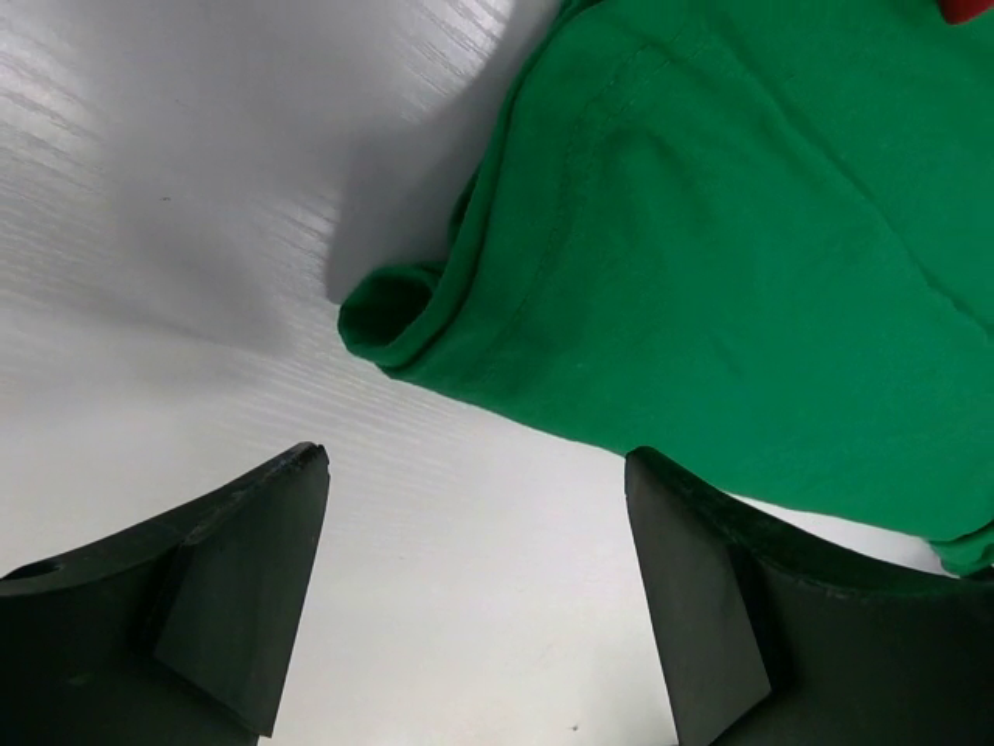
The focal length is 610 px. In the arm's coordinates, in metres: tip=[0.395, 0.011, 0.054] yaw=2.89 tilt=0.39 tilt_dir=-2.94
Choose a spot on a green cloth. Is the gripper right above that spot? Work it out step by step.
Green cloth: at (722, 233)
Spot straight below the gripper: (456, 401)
Error right in the image ~ 0.081 m
Error up in the image ~ 0.030 m
Image right, in the arm's axes = (cos(yaw), sin(yaw)) = (cos(2.89), sin(2.89)) = (-0.969, 0.249)
Image up, in the arm's axes = (-sin(yaw), cos(yaw)) = (-0.249, -0.969)
Move = error right * image right + error up * image up = 0.081 * (-0.969, 0.249) + 0.030 * (-0.249, -0.969) = (-0.086, -0.009) m
New position = tip + move = (0.395, 0.011) + (-0.086, -0.009) = (0.309, 0.002) m
Length of the move = sqrt((-0.086)**2 + (-0.009)**2) = 0.086 m
Lined up (within 0.02 m)? 0.086 >= 0.02, so no
